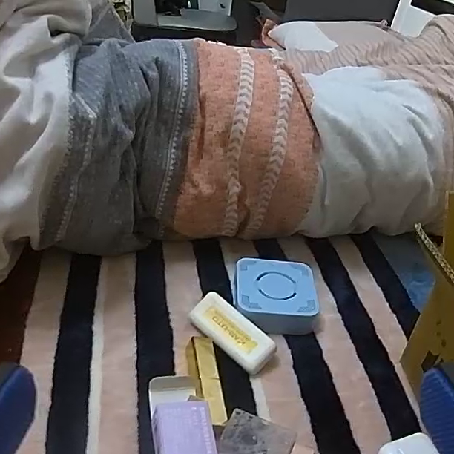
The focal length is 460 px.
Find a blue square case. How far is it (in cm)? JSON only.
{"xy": [275, 296], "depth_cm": 44.1}
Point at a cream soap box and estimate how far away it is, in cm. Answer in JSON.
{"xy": [232, 331], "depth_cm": 40.5}
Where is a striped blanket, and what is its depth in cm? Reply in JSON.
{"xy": [82, 400], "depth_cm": 34.1}
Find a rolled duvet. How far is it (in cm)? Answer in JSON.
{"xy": [82, 103], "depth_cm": 36.0}
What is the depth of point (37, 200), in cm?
35.5
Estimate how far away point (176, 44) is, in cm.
46.0
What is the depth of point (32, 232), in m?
0.38
